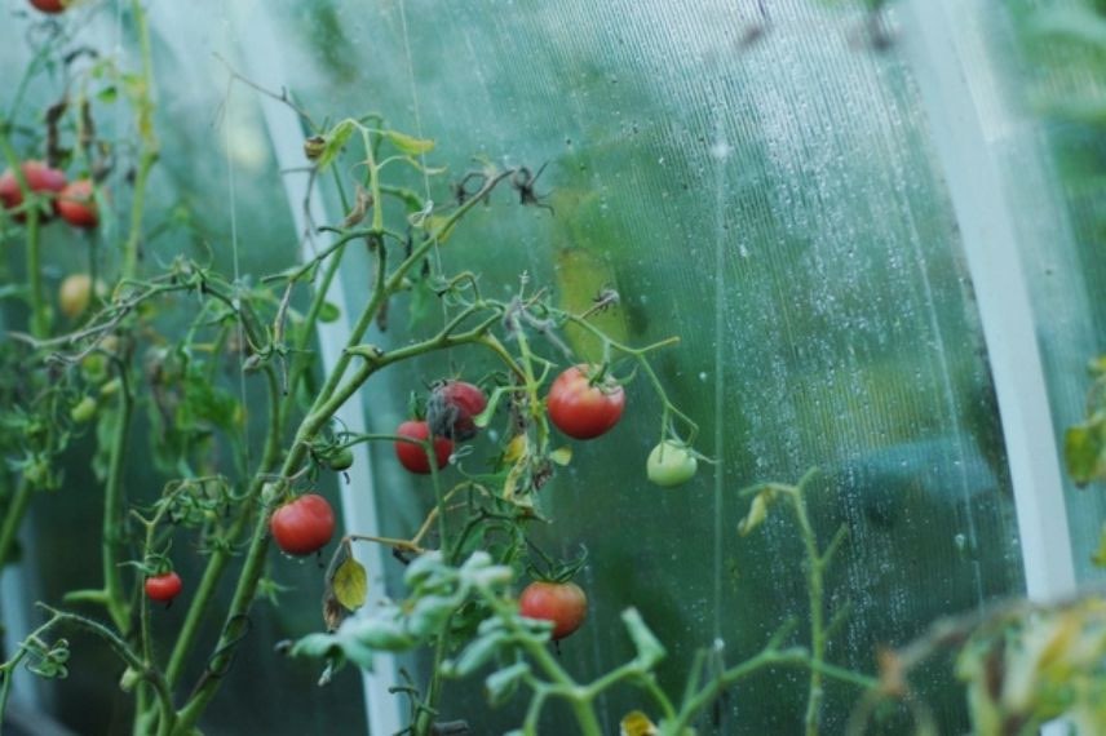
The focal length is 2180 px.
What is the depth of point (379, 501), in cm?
222.3
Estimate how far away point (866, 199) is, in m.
1.59
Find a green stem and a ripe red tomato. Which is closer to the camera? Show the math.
Green stem: pixel (233, 536), depth ≈ 185.5 cm
Ripe red tomato: pixel (584, 403), depth ≈ 153.9 cm
Depths: 153.9 < 185.5
Closer: ripe red tomato
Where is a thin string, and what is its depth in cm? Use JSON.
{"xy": [720, 385], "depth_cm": 172.1}
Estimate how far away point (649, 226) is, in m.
1.75
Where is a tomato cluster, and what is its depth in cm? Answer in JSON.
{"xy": [441, 425], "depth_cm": 160.0}
